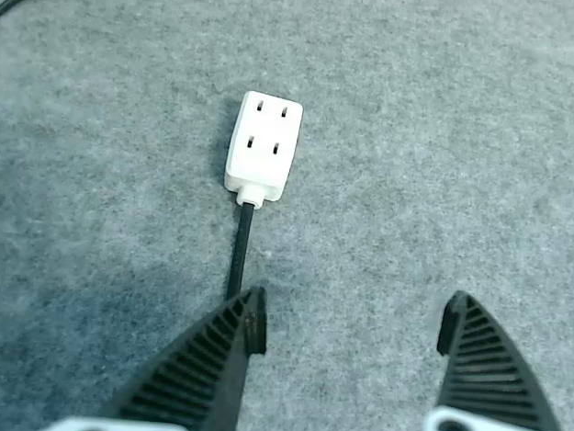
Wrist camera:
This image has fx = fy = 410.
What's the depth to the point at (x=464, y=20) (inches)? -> That's 11.9 inches.
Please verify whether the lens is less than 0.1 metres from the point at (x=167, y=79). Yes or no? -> no
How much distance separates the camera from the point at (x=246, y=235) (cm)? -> Depth: 18.4 centimetres.
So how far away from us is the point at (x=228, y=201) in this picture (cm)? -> 19.8 centimetres.
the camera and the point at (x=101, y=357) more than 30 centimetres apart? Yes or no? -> no
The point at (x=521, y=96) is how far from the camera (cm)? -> Maybe 27.4 centimetres.
